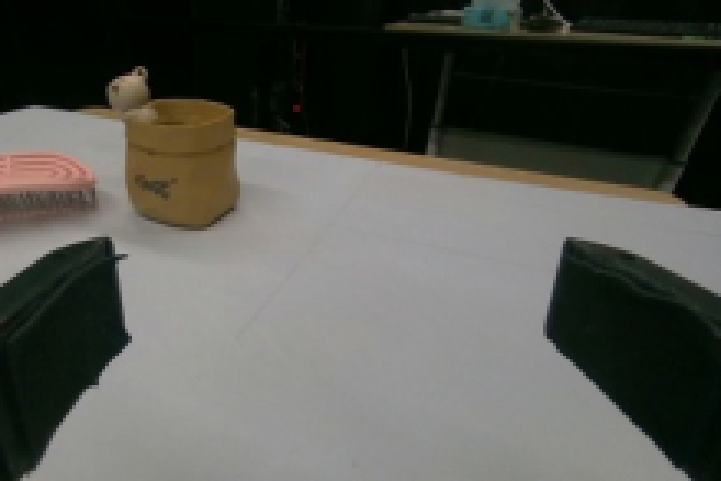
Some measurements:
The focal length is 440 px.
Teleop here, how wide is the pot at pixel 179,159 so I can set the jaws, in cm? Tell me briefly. Something like 7.6 centimetres.
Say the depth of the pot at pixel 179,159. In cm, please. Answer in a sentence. I'd say 28.9 centimetres.
